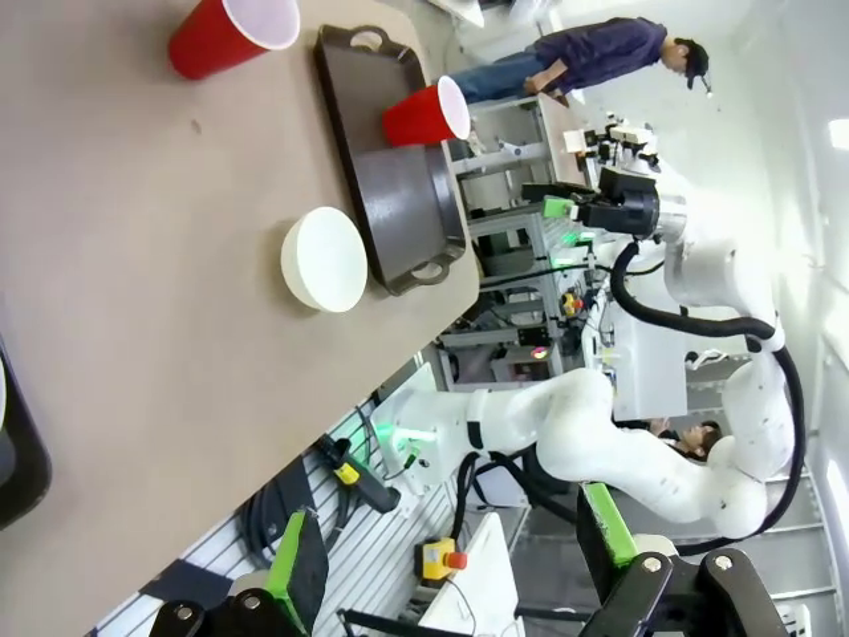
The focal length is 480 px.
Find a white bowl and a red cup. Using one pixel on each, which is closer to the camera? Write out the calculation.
White bowl: pixel (323, 252), depth ~ 54.3 cm
Red cup: pixel (431, 116), depth ~ 64.9 cm
Depths: 54.3 < 64.9
Answer: white bowl
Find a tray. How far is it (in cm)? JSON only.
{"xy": [402, 193], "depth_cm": 76.0}
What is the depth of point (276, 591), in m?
0.097
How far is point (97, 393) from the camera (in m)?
0.333
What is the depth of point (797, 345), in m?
3.264
